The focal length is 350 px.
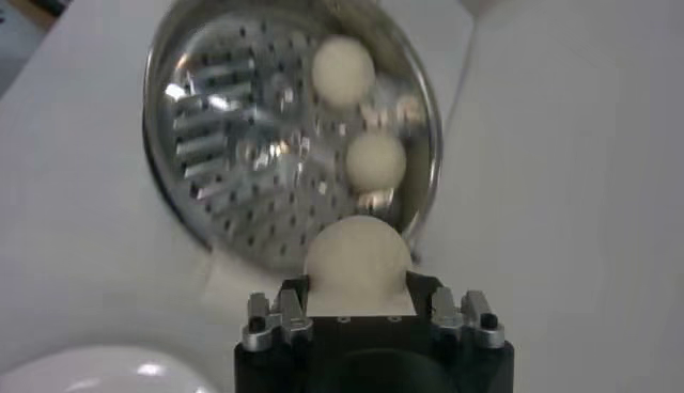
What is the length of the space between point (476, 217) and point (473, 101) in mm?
247

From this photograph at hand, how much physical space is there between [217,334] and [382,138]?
33.1 centimetres

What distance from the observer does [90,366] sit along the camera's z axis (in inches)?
15.15

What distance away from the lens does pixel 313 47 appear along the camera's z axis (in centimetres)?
40.8

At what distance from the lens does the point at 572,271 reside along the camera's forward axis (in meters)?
0.477

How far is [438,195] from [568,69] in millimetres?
285

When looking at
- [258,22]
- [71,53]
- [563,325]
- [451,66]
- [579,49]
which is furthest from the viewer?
[451,66]

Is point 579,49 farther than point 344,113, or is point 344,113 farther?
point 579,49

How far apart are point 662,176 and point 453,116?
364 mm

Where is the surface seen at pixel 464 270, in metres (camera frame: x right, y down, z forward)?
(0.199, 0.113, 0.586)

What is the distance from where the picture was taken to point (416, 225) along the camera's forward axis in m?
0.389

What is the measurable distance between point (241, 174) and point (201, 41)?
0.445 feet

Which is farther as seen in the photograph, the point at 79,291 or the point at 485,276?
the point at 485,276

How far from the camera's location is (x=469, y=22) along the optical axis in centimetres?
77.1

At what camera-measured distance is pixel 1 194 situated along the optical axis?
378 mm

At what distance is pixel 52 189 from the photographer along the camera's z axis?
39.9 cm

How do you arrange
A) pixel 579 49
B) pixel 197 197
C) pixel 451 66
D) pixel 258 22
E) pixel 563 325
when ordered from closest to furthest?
pixel 197 197 < pixel 258 22 < pixel 563 325 < pixel 579 49 < pixel 451 66

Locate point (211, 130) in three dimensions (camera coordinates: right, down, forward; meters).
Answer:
(-0.131, -0.071, 0.345)

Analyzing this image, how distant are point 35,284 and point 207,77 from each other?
0.975 ft

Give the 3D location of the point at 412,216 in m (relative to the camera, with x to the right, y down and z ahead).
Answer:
(0.075, 0.015, 0.393)

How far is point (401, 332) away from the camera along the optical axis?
15.3cm

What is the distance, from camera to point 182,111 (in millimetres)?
331

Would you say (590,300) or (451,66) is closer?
(590,300)
